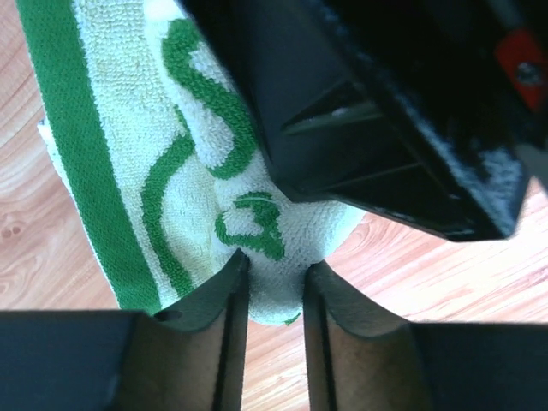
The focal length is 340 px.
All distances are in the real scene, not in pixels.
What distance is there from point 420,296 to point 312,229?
0.370 feet

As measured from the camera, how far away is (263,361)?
21.7cm

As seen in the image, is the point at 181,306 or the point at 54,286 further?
the point at 54,286

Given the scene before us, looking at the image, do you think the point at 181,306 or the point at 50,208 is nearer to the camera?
the point at 181,306

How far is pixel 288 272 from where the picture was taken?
0.121 m

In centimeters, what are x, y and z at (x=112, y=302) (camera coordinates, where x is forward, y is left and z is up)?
(18.2, 9.2, -5.2)

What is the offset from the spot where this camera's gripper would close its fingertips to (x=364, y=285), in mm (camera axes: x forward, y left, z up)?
(35, -48, -22)

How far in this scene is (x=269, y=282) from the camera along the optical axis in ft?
0.404

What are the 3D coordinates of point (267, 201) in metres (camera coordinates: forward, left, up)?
(0.115, 0.004, 0.002)

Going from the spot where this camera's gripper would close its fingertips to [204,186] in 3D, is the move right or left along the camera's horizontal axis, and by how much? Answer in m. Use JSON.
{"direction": "left", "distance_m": 0.029}

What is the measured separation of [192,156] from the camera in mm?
126

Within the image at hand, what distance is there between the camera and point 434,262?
17.8cm

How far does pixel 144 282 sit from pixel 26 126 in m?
0.077

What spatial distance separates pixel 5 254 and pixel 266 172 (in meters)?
0.143

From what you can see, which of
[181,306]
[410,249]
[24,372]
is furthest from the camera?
[410,249]

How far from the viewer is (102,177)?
4.89 inches

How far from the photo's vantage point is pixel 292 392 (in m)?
0.239

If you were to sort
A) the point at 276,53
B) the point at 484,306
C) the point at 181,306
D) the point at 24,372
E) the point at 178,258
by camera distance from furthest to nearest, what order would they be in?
1. the point at 484,306
2. the point at 178,258
3. the point at 181,306
4. the point at 276,53
5. the point at 24,372

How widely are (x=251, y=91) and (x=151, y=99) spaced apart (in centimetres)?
5.0

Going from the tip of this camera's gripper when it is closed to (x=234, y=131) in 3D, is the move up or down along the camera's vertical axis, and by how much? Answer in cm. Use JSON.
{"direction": "up", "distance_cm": 4.4}

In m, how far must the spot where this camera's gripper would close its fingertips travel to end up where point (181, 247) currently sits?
0.042

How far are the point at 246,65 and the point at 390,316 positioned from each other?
0.065m

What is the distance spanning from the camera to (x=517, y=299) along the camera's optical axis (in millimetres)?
197

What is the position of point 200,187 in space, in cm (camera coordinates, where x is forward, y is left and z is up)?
(13.3, 3.1, 0.8)

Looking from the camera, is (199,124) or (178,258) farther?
(178,258)

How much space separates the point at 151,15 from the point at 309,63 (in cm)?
6.6

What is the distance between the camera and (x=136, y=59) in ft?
0.346
